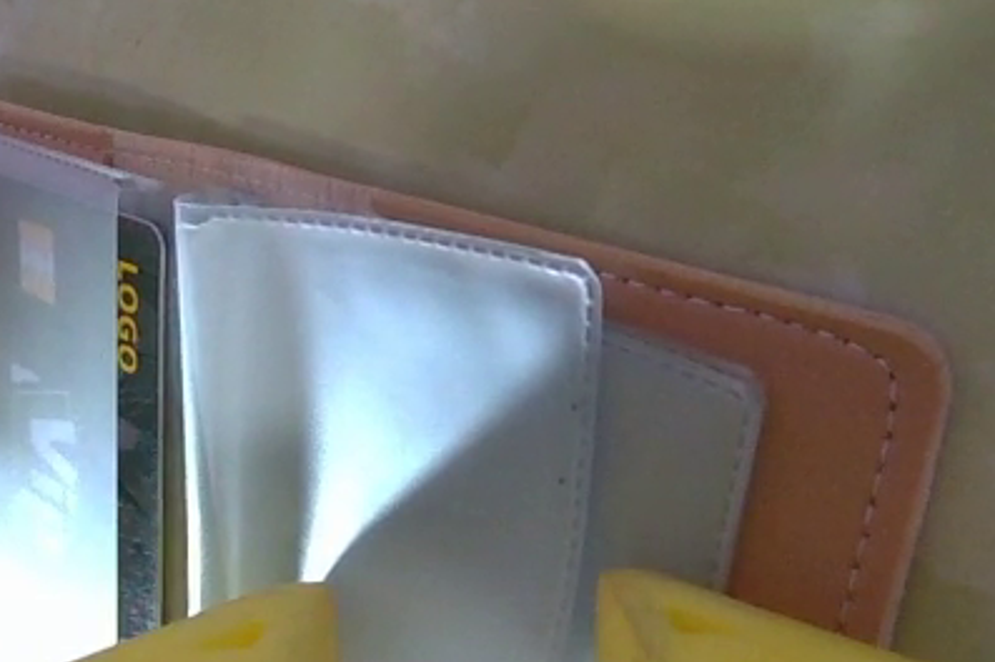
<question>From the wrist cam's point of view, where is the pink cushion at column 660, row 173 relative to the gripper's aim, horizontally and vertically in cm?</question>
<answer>Not in frame.</answer>
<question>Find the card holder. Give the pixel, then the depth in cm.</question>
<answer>column 840, row 417, 8.2 cm</answer>
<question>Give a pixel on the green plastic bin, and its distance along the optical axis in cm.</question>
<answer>Not in view.</answer>
